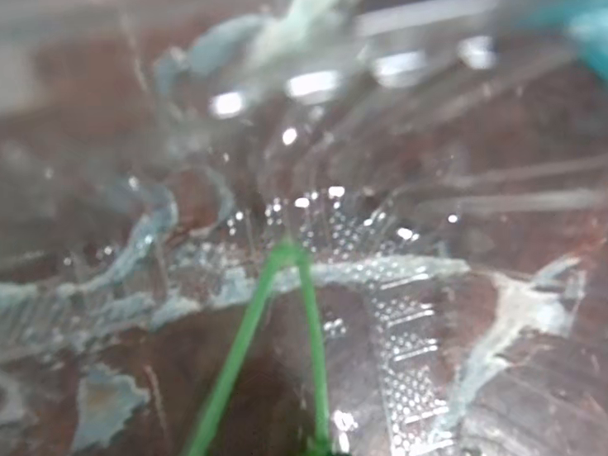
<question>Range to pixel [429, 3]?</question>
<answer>The z-distance from the camera to pixel [429, 3] is 9.2 centimetres.</answer>
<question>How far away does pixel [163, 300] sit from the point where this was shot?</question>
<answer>Seen from the camera, pixel [163, 300] lies at a depth of 8.6 centimetres.</answer>
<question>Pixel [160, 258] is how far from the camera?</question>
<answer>In camera coordinates, pixel [160, 258] has a depth of 8.6 centimetres.</answer>
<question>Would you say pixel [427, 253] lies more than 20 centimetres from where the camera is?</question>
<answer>No.</answer>
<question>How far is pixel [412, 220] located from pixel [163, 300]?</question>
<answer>A string stretched from pixel [412, 220] to pixel [163, 300] would measure 4.2 centimetres.</answer>
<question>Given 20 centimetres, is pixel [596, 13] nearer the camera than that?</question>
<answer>Yes.</answer>
